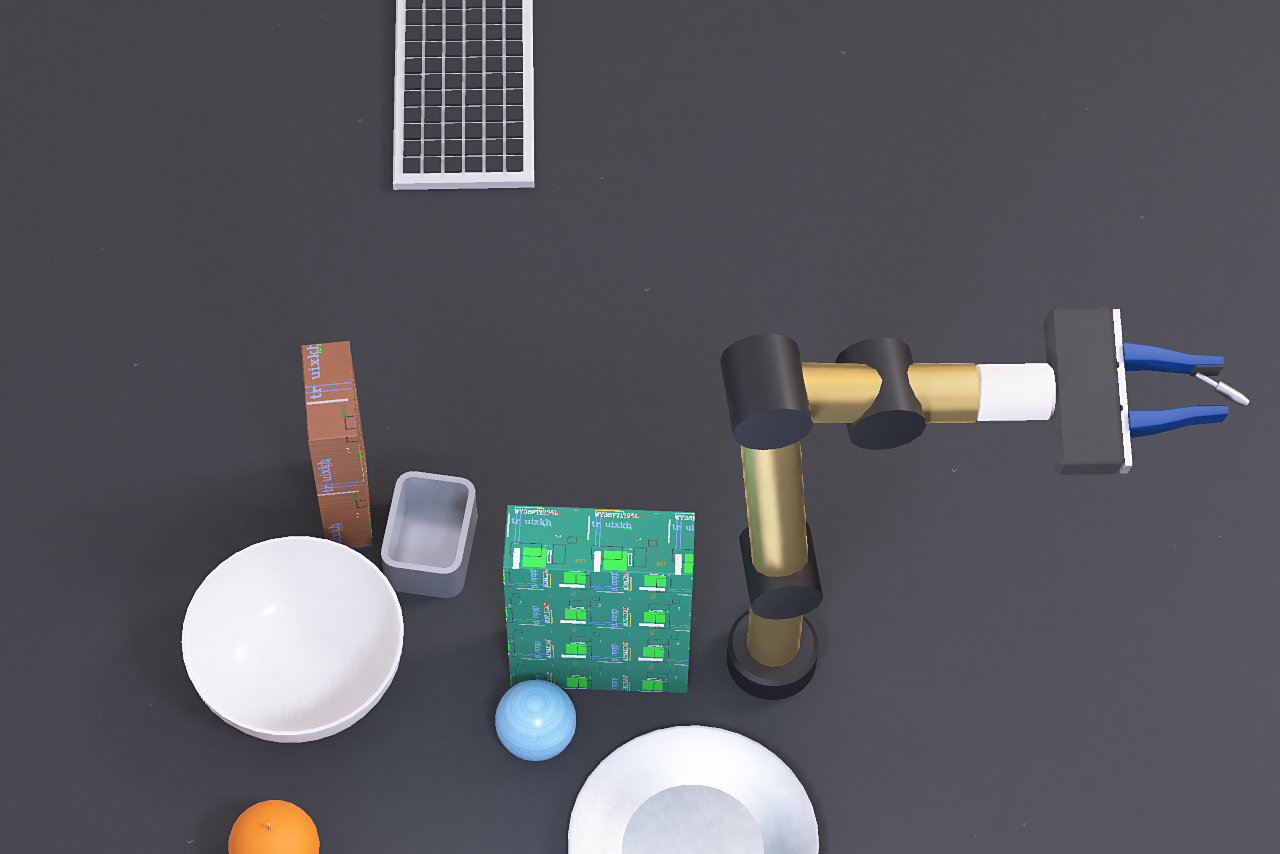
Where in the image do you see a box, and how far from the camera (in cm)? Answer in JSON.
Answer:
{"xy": [337, 443], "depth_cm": 246.1}

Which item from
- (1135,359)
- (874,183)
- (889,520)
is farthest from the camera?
(874,183)

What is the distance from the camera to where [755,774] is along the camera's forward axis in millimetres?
2498

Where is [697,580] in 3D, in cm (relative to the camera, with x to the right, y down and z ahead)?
(4.9, 13.1, 260.4)

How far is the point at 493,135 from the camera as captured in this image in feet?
9.244

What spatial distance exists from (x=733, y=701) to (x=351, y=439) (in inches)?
15.42

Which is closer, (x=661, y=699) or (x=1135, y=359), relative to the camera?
(x=1135, y=359)

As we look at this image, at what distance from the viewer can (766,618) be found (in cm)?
242.4

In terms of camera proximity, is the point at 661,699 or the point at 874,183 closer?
the point at 661,699

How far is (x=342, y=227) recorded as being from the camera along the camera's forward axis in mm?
2785

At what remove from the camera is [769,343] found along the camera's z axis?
216.6cm

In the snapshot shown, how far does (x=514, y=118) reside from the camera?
2.827 meters

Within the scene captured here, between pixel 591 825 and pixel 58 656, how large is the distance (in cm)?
47.8

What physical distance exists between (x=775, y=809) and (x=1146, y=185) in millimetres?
724

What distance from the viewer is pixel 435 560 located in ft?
8.559

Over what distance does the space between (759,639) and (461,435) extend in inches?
13.99

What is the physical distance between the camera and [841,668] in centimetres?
256.3

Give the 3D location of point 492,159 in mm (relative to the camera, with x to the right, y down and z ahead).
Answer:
(-136, -247, 2804)
